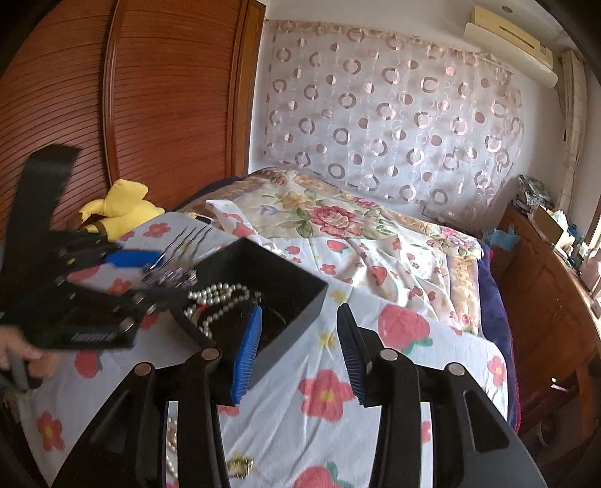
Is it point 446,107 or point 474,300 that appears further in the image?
point 446,107

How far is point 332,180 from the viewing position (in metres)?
2.00

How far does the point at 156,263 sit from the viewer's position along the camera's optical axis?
0.642ft

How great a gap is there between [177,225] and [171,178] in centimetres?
67.0

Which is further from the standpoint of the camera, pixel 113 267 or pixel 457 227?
pixel 457 227

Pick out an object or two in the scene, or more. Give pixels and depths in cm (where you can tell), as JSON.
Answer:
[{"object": "wooden cabinet", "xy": [545, 282]}, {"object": "box", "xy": [292, 285], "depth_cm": 26.1}]

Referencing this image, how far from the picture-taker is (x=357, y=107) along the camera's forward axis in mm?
1563

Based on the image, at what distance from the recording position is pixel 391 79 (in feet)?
4.33

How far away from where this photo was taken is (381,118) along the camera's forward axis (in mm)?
1541

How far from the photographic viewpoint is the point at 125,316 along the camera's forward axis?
0.357ft

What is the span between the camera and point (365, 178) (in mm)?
1874

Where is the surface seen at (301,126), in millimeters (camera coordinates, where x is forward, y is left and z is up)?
(1840, -19, 1123)

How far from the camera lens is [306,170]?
80.77 inches

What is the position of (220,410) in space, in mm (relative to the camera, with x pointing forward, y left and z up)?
(168, 73, -144)

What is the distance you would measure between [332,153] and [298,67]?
34.19 inches

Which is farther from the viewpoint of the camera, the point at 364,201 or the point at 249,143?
the point at 249,143

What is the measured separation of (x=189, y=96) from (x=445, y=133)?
5.734ft

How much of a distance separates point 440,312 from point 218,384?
711mm
